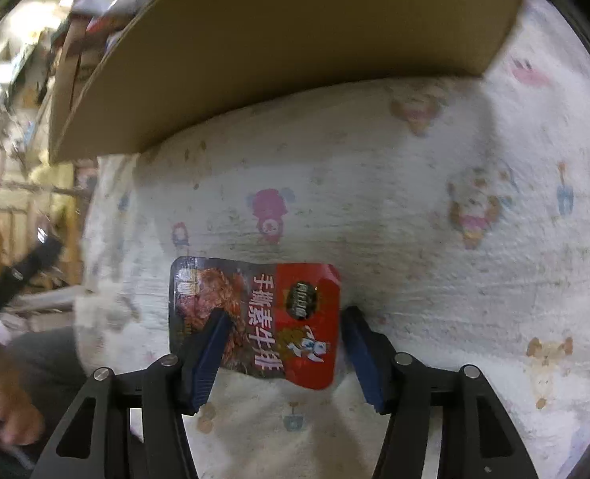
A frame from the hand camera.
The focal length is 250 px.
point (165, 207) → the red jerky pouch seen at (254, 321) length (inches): 3.8
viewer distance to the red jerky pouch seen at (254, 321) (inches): 4.1
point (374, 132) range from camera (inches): 3.2
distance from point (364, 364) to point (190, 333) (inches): 3.9
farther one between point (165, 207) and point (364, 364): point (165, 207)
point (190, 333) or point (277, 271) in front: point (277, 271)
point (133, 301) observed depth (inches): 6.4
